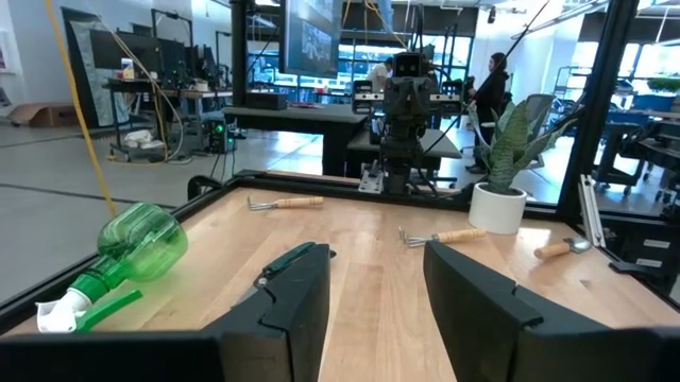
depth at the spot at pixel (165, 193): 10.5 ft
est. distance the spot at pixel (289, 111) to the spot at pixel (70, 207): 8.7 ft
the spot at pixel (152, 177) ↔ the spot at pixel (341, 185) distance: 11.3 ft
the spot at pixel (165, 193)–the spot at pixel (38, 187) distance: 3.8 ft
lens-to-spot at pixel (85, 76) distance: 14.8 ft
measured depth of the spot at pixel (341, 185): 2.7 ft
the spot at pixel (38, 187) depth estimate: 10.3 ft
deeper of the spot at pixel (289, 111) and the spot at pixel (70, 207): the spot at pixel (70, 207)
